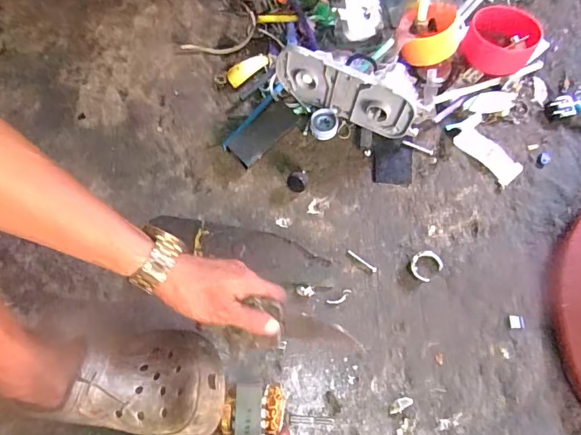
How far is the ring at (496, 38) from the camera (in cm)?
59.8
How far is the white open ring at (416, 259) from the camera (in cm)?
55.5
